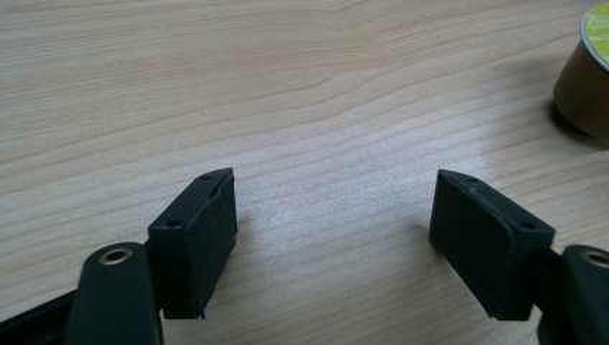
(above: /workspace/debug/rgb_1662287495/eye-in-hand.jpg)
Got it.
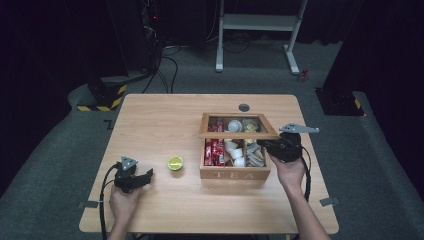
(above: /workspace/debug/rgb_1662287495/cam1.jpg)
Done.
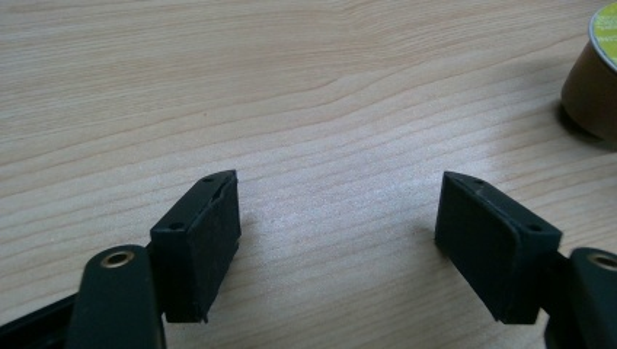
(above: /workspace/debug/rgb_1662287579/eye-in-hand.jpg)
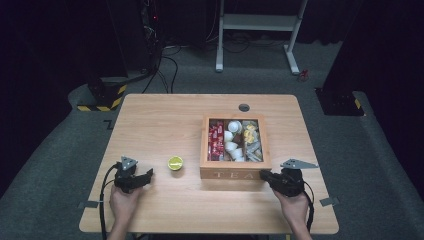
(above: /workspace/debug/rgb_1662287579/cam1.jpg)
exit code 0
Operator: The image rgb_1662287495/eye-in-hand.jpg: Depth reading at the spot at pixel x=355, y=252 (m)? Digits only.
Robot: 0.104
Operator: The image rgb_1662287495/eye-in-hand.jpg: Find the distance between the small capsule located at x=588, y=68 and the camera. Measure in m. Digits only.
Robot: 0.103
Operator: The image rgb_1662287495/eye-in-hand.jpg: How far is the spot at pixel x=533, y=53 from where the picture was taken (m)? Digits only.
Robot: 0.151
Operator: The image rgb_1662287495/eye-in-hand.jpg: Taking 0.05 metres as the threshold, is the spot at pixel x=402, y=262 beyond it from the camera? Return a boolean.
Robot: true
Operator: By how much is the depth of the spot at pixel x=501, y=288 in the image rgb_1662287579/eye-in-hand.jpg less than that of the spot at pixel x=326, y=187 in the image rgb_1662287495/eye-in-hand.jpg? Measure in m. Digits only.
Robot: 0.051
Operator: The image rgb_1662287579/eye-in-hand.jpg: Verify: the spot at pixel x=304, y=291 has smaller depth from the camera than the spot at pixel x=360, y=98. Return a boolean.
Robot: true
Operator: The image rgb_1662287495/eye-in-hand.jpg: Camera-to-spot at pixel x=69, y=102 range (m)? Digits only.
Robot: 0.134
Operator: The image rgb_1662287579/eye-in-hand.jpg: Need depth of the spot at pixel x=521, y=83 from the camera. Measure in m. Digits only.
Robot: 0.142
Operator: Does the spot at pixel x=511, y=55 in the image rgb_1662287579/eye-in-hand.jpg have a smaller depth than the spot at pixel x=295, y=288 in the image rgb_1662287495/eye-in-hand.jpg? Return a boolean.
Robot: false
